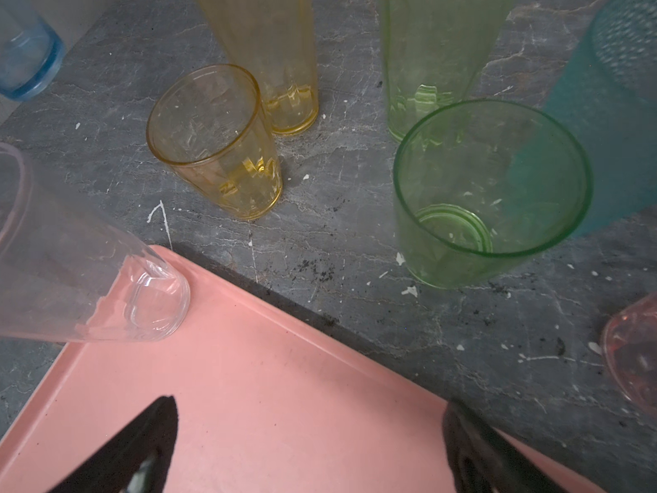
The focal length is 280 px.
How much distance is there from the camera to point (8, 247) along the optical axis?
0.100 metres

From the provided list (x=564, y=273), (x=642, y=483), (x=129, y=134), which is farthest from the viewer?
(x=129, y=134)

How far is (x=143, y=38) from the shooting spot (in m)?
0.400

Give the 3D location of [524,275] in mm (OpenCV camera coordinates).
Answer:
(136, 19, 207)

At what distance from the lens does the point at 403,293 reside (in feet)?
0.700

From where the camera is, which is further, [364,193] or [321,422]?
[364,193]

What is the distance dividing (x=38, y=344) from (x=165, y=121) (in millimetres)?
231

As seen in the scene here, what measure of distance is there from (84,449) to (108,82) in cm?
41.9

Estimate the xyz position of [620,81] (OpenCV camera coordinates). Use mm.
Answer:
(114, -61, 121)

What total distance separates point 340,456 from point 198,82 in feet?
0.855

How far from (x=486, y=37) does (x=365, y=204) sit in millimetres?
125

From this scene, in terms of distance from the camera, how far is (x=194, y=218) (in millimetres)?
267

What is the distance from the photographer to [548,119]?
143 mm

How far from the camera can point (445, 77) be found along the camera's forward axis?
0.630 ft

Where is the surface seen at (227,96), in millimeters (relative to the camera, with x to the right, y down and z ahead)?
(-78, -107, 211)

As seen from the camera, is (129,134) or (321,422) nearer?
(321,422)

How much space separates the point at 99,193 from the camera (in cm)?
29.8

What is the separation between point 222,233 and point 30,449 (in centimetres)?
21.8

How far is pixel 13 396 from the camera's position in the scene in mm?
227

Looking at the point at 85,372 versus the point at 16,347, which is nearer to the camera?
the point at 85,372

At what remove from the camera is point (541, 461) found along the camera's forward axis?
0.526 feet

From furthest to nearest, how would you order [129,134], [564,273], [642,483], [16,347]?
[129,134], [16,347], [564,273], [642,483]

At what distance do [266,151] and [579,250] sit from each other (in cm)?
22.9
